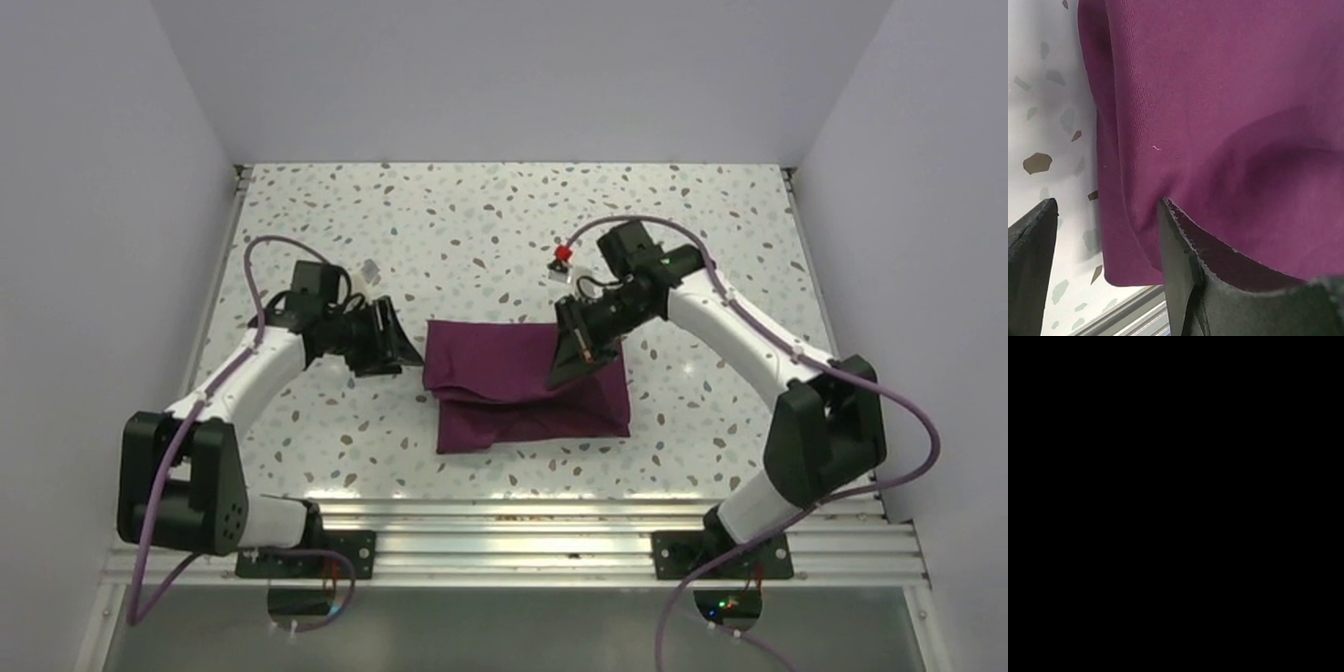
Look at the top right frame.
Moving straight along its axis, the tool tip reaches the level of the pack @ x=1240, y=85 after 8.4cm.
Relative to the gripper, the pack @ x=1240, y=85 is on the right.
